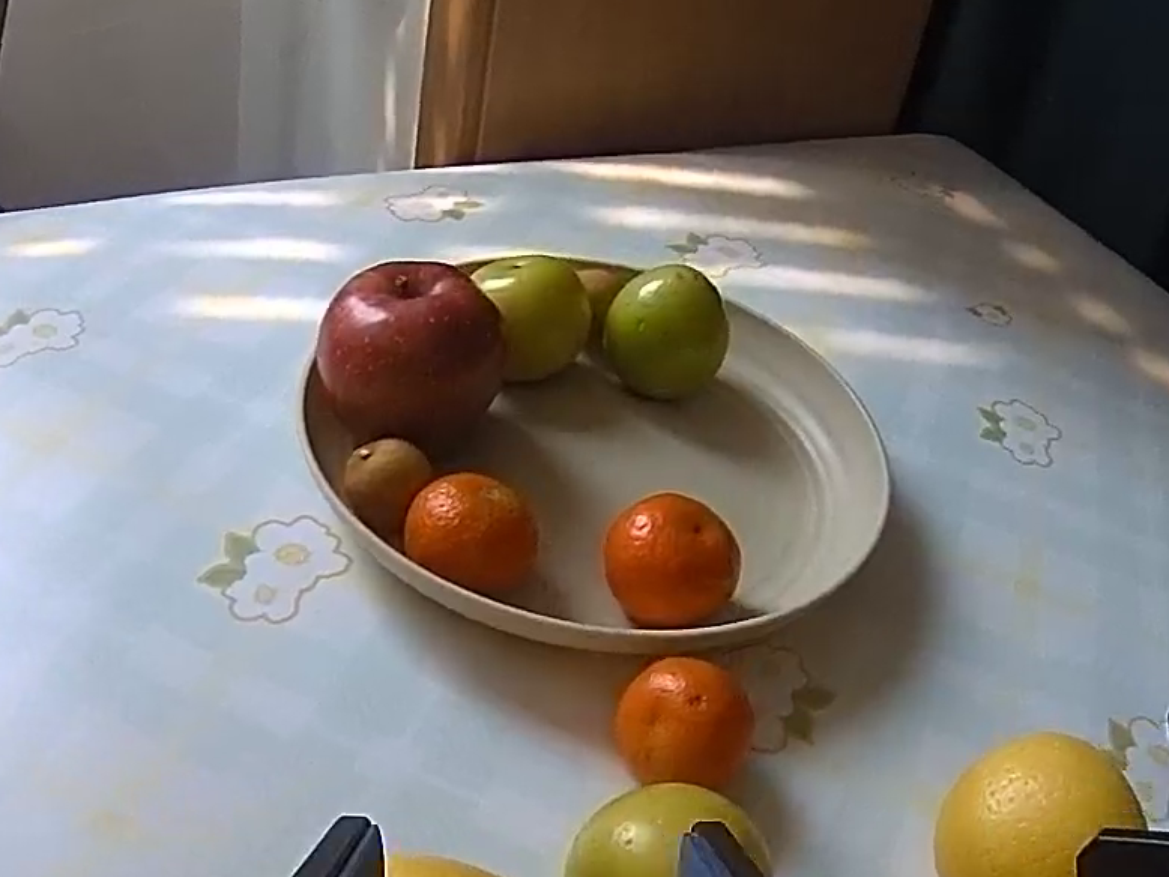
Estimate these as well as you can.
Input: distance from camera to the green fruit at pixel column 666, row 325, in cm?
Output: 38.3cm
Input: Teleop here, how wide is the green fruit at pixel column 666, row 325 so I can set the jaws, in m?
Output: 0.045m
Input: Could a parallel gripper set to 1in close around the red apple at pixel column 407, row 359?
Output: no
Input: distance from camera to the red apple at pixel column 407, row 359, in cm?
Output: 32.8cm
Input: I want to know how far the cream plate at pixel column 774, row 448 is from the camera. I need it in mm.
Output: 396mm
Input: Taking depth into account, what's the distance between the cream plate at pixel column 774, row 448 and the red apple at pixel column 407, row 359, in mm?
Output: 143mm
